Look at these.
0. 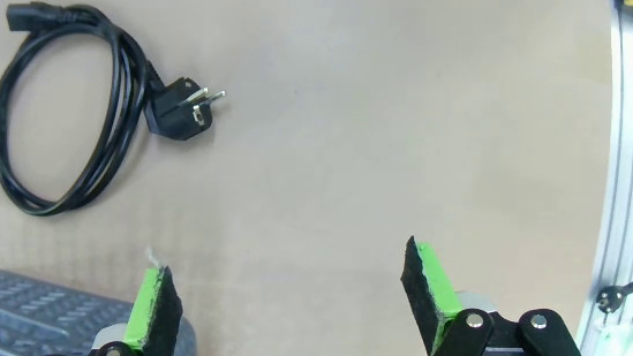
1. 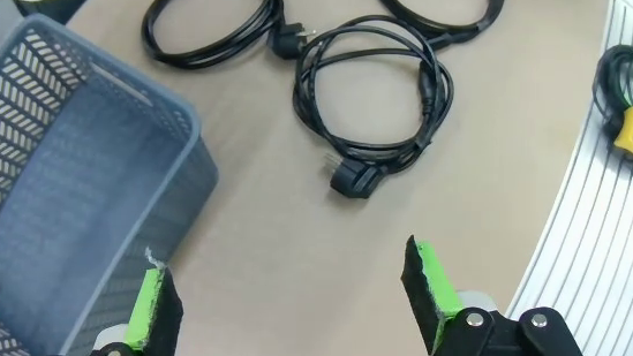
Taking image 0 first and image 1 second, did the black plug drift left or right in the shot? right
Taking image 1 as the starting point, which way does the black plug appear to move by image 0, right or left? left
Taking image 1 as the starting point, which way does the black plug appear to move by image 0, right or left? left
